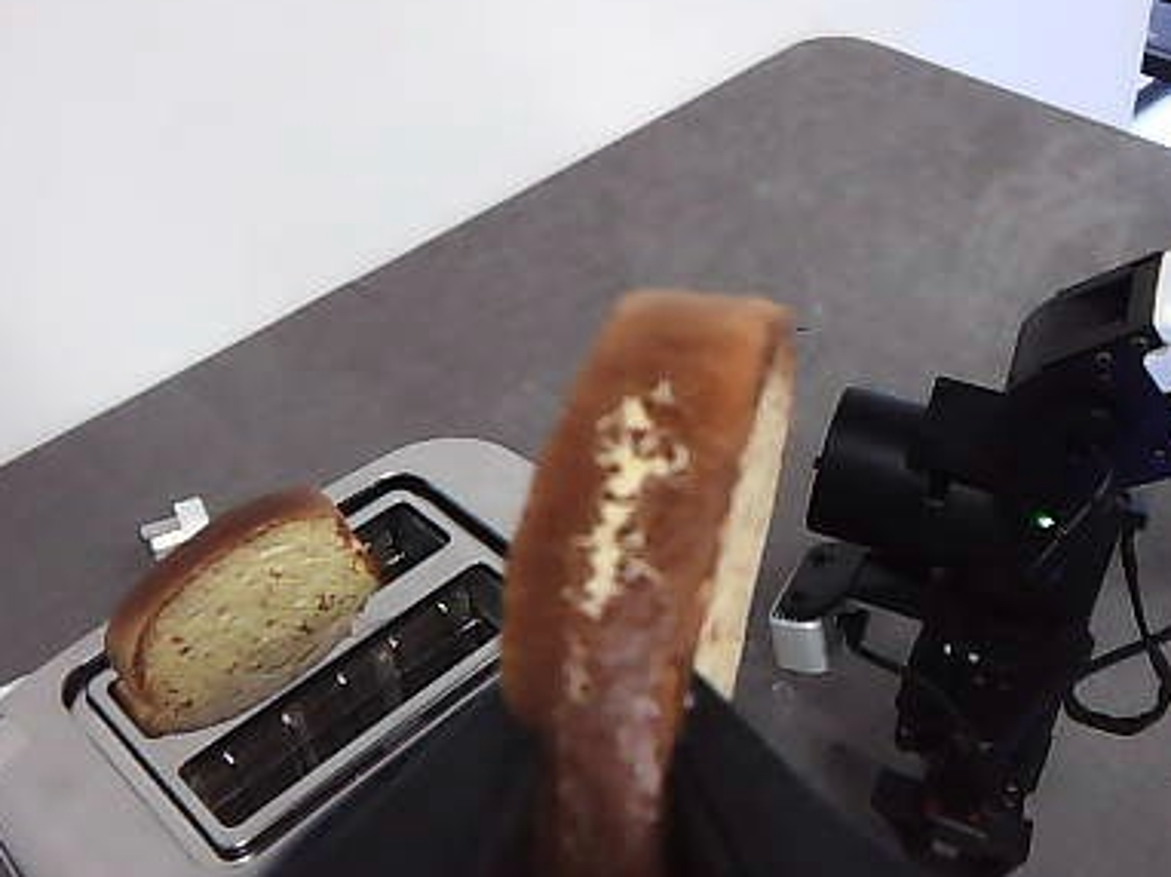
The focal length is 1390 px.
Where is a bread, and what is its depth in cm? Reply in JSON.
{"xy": [252, 602], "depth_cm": 53.4}
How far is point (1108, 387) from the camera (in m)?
0.497
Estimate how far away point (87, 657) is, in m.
0.544
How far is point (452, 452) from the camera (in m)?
0.622
